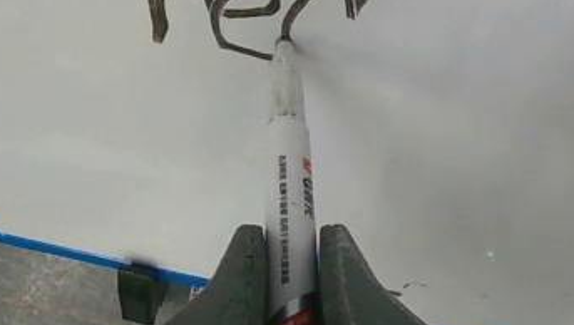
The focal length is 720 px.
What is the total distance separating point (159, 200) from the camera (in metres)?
0.24

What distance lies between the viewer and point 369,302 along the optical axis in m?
0.10

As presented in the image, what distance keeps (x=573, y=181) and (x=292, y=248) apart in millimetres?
100

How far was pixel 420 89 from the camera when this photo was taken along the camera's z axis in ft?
0.59

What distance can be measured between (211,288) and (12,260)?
0.750 ft

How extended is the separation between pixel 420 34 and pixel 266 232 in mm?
66

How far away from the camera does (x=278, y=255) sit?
0.13m

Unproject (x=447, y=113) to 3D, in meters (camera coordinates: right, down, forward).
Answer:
(0.041, -0.013, 0.185)

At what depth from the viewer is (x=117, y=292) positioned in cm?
27.4

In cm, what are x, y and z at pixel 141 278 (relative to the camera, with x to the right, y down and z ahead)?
(-5.3, 4.3, 26.8)

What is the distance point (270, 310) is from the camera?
114 millimetres

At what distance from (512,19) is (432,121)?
0.122 feet

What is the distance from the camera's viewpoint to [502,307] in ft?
0.79

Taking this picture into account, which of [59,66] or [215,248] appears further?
[215,248]

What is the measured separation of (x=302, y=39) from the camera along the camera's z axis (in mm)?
178

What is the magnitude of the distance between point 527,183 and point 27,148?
0.511 ft

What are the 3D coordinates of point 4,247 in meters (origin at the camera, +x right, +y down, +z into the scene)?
(-0.120, 0.036, 0.308)

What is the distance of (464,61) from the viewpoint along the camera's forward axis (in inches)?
6.76

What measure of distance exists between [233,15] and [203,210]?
81 mm
